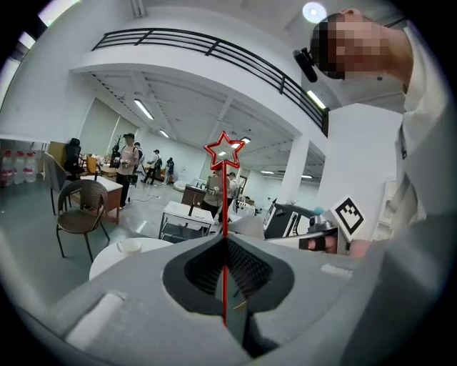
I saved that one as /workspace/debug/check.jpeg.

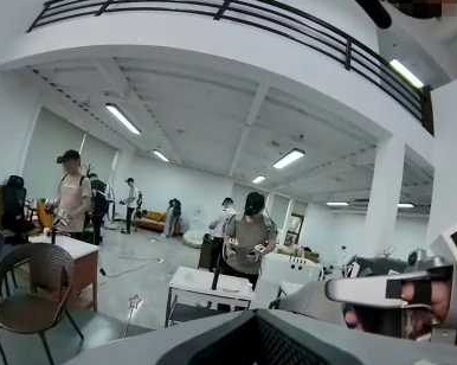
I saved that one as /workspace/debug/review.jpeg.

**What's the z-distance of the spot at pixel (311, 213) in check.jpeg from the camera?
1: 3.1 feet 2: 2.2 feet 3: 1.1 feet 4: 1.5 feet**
1

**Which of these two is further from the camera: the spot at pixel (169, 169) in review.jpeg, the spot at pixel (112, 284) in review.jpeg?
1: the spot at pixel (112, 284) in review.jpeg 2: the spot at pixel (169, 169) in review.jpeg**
2

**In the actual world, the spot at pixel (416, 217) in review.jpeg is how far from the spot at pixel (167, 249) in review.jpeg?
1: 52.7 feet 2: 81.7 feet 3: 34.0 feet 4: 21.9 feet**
4

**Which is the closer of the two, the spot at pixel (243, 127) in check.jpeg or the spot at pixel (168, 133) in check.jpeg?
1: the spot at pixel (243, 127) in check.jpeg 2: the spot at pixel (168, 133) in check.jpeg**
1

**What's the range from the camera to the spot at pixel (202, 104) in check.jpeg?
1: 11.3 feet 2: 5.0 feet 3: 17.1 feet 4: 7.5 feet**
4

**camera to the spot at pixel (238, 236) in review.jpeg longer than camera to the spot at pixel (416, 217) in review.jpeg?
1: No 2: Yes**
1

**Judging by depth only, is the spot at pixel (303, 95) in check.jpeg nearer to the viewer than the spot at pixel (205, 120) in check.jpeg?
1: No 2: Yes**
2

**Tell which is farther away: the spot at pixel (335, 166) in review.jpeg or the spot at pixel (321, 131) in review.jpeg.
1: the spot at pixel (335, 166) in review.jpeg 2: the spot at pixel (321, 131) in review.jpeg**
1

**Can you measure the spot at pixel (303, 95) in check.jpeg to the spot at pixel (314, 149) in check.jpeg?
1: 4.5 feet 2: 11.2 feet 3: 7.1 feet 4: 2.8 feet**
1

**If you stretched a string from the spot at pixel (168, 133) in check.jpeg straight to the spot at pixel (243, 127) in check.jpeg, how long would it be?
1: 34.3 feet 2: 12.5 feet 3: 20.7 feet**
2

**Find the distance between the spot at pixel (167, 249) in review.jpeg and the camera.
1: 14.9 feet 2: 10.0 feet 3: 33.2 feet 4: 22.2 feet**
1

